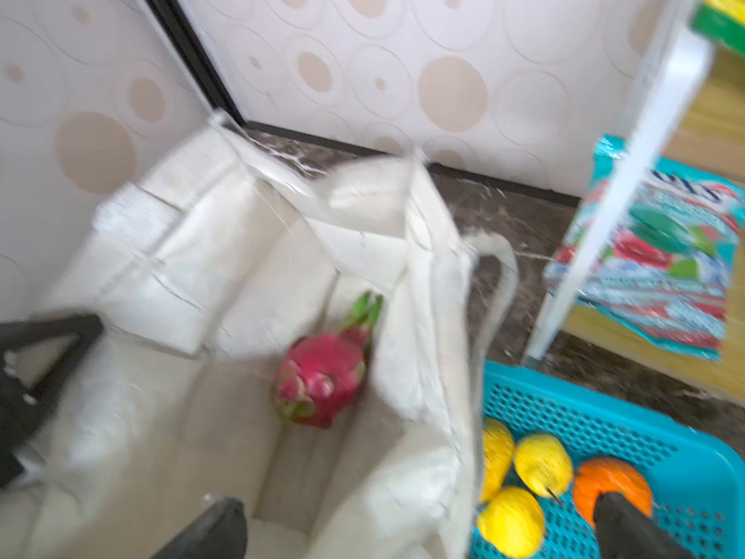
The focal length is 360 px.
Left or right: which way must the jaws travel to line up with the dragon fruit at (319, 377)?

left

Would you say the orange round fruit at (603, 475) is left or right of the gripper?

right

How far away along the pointing direction is the yellow toy fruit at (543, 462) from the gripper fingertips, in centimetres? Just the number.

18.6

